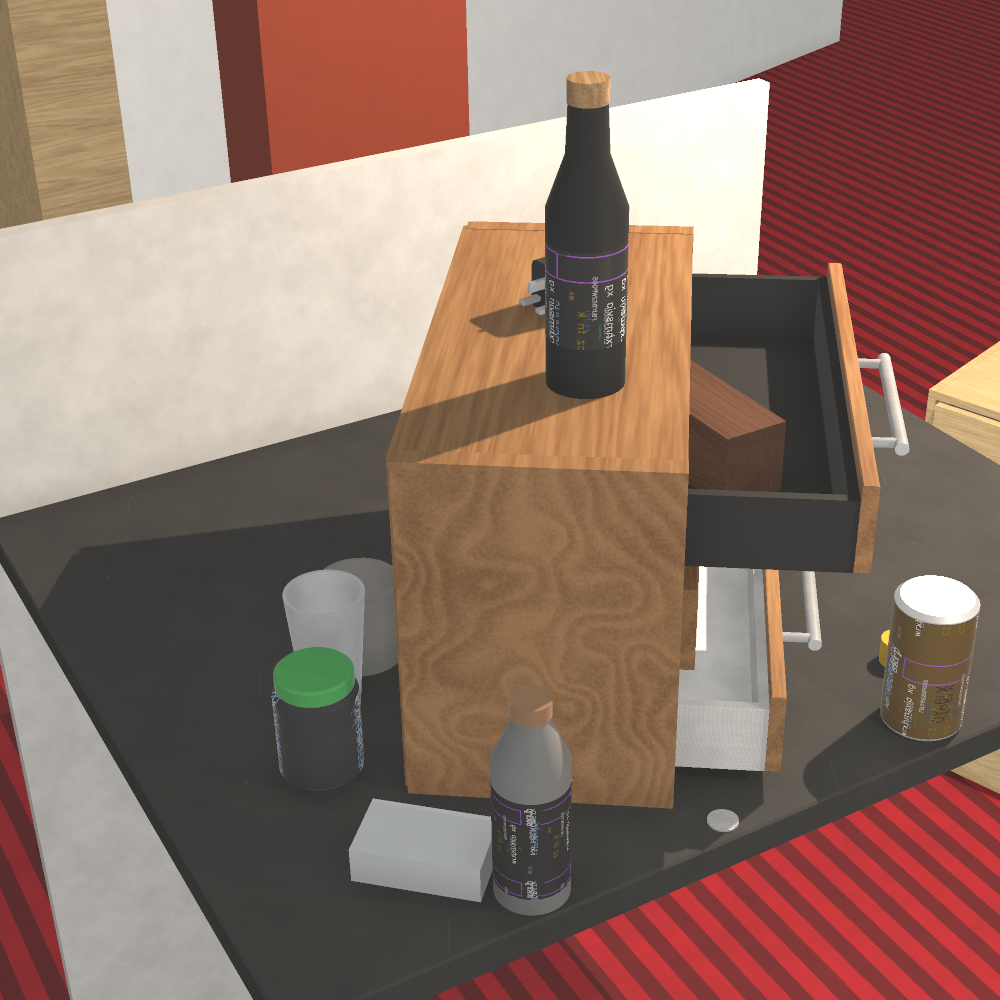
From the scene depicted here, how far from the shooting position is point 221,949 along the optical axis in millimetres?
2100

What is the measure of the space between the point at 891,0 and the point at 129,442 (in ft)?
18.385

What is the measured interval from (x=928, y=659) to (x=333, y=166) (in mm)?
789

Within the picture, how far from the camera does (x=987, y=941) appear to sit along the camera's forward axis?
91.39 inches

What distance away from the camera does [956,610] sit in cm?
130.4

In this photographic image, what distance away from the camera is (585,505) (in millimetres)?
1164

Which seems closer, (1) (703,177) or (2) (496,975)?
(1) (703,177)

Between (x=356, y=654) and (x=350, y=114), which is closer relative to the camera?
(x=356, y=654)

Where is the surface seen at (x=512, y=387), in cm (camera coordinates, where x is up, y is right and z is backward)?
(8.4, 0.9, -125.9)

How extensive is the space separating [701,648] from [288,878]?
41.3 cm

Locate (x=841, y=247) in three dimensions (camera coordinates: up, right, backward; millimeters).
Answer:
(670, 905, -4466)

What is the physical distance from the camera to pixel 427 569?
1.205 m

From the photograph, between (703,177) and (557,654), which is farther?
(703,177)

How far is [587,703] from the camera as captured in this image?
1.251 m

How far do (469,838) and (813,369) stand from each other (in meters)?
0.531

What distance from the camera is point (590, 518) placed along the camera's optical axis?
1.169 metres

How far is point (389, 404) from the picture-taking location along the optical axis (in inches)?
73.25

